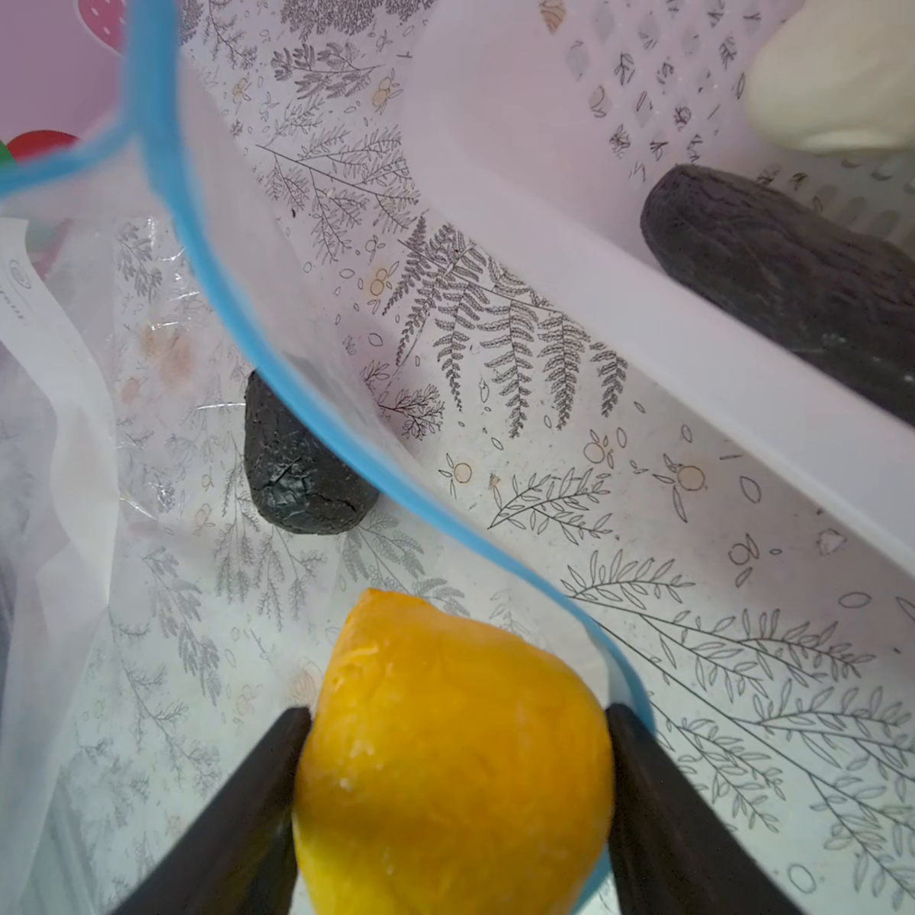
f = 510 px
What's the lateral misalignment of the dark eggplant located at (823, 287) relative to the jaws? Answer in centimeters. 9.5 right
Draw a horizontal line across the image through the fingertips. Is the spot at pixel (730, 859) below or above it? below
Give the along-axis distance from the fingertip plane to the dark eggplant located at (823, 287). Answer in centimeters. 7.0
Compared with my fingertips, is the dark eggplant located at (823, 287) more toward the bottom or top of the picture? top
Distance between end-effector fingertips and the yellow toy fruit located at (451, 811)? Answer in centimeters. 2.7
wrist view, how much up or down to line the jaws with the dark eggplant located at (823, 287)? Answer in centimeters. 6.2 up
